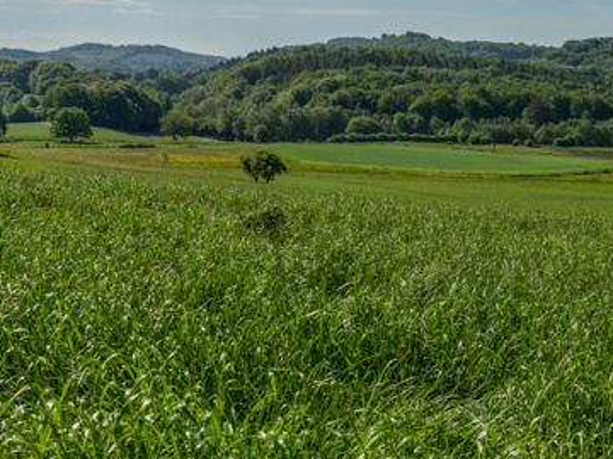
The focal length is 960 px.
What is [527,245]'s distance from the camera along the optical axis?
2027 cm

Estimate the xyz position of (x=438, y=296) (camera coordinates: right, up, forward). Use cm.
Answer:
(155, -83, 1223)

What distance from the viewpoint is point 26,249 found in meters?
11.7

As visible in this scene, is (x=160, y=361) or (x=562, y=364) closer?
(x=160, y=361)

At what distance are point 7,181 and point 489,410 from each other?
1594 cm

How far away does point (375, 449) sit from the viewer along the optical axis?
21.1 feet

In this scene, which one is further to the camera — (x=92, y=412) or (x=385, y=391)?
(x=385, y=391)

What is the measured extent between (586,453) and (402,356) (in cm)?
253

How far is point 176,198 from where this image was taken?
2330 centimetres

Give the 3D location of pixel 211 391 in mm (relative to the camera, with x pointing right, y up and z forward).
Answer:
(-796, -1326, 7764)

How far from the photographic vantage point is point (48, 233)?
13.4 meters

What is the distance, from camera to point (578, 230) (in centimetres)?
2733

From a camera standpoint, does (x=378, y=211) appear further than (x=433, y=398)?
Yes

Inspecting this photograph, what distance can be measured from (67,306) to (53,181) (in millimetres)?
15854

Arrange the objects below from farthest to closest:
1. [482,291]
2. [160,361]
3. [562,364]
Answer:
[482,291] → [562,364] → [160,361]

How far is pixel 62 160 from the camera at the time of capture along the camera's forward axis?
62.1 meters

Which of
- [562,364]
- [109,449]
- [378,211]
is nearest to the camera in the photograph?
[109,449]

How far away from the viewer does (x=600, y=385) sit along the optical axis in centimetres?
926

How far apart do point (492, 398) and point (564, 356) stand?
6.10 ft

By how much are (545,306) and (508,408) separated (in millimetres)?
4399

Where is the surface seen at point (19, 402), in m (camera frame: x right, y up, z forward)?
(-2.10, -1.26, 6.72)

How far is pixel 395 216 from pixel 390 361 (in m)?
14.9

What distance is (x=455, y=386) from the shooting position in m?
9.33
